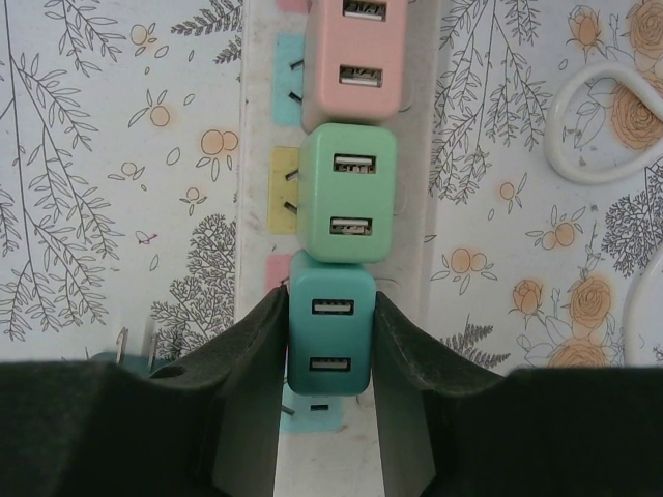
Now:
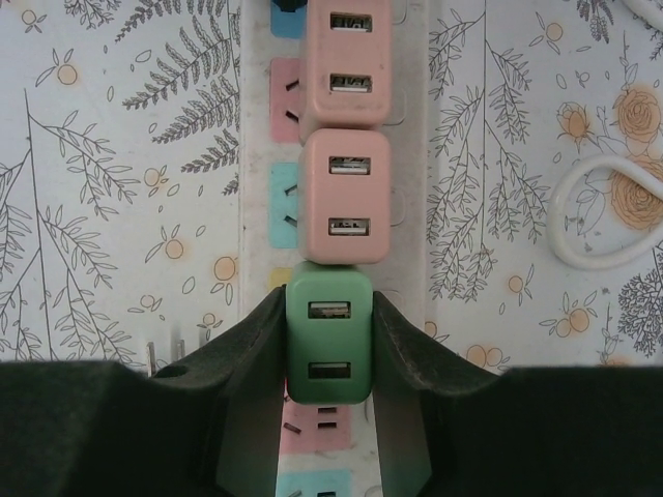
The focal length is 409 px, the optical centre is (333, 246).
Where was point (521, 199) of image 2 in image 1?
[522, 104]
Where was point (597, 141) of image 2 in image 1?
[605, 51]
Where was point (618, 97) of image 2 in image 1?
[633, 6]
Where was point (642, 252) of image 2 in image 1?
[635, 171]
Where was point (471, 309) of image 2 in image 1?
[461, 211]
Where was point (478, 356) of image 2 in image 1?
[462, 261]
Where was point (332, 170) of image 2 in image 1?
moved
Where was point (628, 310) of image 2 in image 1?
[613, 229]
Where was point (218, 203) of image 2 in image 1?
[208, 71]
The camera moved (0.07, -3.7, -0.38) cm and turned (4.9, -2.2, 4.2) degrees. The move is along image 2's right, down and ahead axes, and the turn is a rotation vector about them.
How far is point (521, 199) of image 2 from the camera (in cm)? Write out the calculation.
Same point in image 1: (522, 104)
Lens distortion: small
With the camera's turn undone = (522, 104) rotated by (-4.9, 2.2, -4.2) degrees = (526, 126)
Shift in y = 126 - 199 = -73 px
Pixels from centre = 126 - 246 = -120 px
Depth = (focal length × move down - pixels from centre × move ahead) / shift = (409 × (-3.7) - (-120) × (-0.38)) / (-73) = (-1513.3 - 45.6) / (-73) = -1558.9 / (-73) = 21.4 cm
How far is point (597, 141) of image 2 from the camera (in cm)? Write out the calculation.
Same point in image 1: (605, 51)
Lens distortion: small
With the camera's turn undone = (605, 51) rotated by (-4.9, 2.2, -4.2) degrees = (603, 69)
Shift in y = 69 - 141 = -72 px
Pixels from centre = 69 - 246 = -177 px
Depth = (focal length × move down - pixels from centre × move ahead) / shift = (409 × (-3.7) - (-177) × (-0.38)) / (-72) = (-1513.3 - 67.26) / (-72) = -1580.56 / (-72) = 22.0 cm
